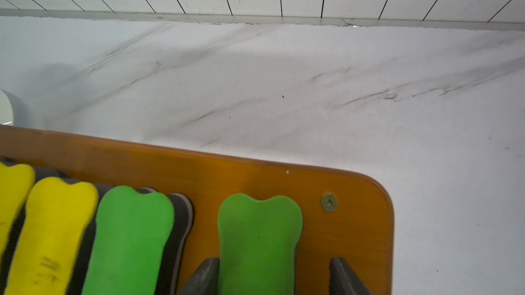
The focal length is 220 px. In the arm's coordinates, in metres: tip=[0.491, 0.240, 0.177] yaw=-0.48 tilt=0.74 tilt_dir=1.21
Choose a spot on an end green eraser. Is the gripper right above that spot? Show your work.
End green eraser: pixel (258, 241)
Going straight down, the gripper lands at: (275, 270)
Gap right in the image ≈ -0.006 m
Gap up in the image ≈ 0.012 m
Image right, in the arm's axes = (cos(yaw), sin(yaw)) = (cos(-0.48), sin(-0.48)) = (0.887, -0.462)
Image up, in the arm's axes = (-sin(yaw), cos(yaw)) = (0.462, 0.887)
Move = gap right × image right + gap up × image up = -0.006 × (0.887, -0.462) + 0.012 × (0.462, 0.887) = (0.000, 0.013) m
Goal = tip + move = (0.491, 0.240) + (0.000, 0.013) = (0.491, 0.253) m
Distance to move = √(0.000² + 0.013²) = 0.013 m
Lined up (within 0.02 m)? 0.013 < 0.02, so yes
